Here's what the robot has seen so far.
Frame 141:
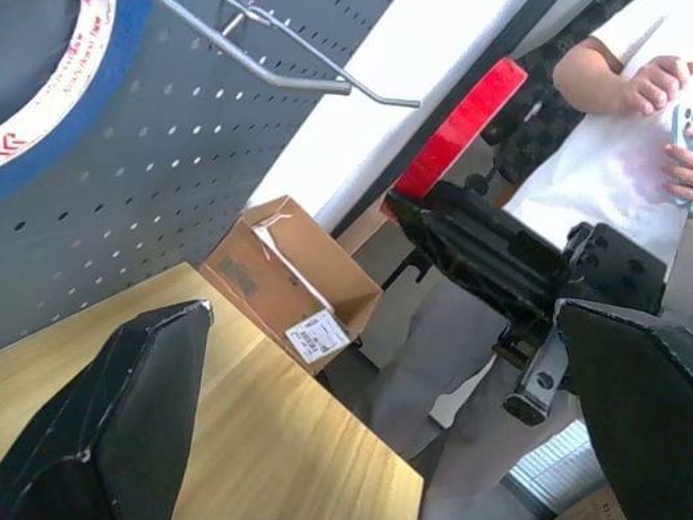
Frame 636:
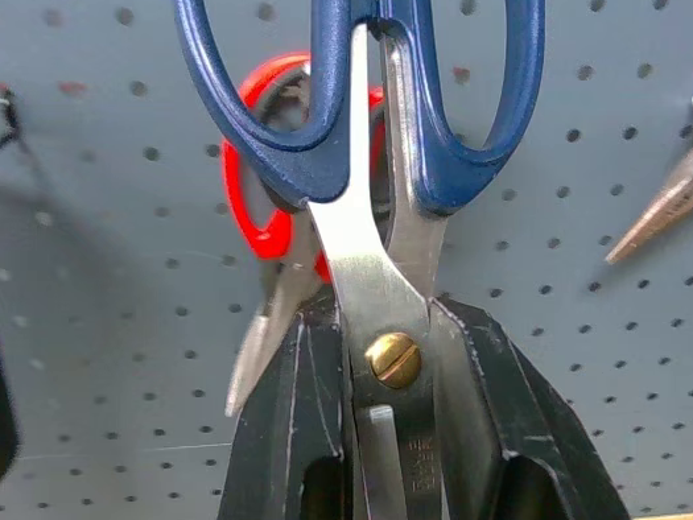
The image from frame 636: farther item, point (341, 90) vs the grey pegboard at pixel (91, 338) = grey pegboard at pixel (91, 338)
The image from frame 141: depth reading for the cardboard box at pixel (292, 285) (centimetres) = 91.8
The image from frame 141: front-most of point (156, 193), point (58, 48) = point (58, 48)
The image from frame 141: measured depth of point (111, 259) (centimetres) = 33.0
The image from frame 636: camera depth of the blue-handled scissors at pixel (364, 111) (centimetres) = 9.6
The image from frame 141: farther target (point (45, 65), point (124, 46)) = point (124, 46)
